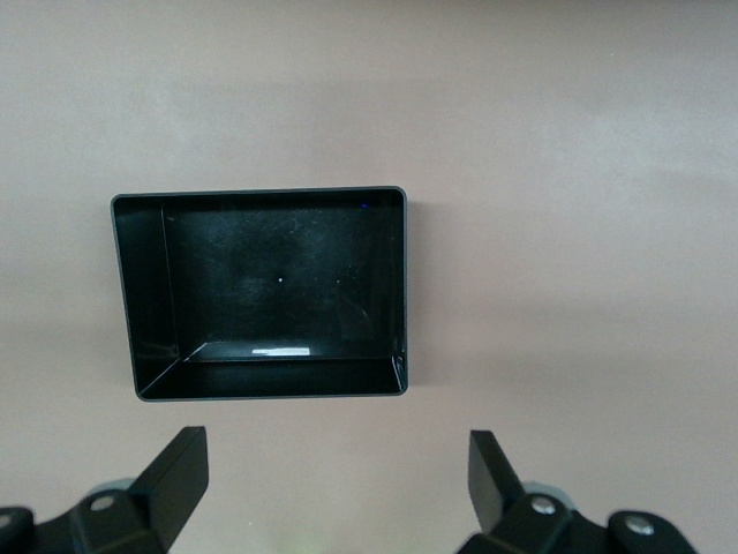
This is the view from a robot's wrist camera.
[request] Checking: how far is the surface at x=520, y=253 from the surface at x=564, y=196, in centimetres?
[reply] That's roughly 9.2 cm.
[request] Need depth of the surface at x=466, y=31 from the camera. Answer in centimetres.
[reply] Depth: 54.6 cm.
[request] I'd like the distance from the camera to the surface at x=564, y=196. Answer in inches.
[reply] I'd say 23.0 in.
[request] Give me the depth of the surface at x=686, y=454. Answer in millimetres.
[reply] The surface at x=686, y=454 sits about 654 mm away.
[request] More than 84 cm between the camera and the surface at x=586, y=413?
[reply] no
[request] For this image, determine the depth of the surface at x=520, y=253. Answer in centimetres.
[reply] 59.7 cm from the camera.
